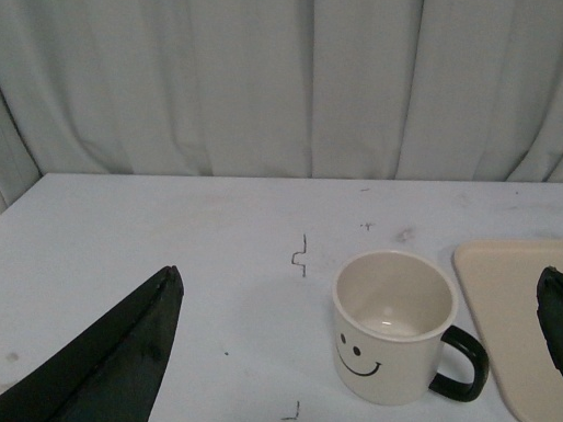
From the image, the width of the mug is estimated at 3.5 inches.
The range from the camera to the mug is 15.6 inches.
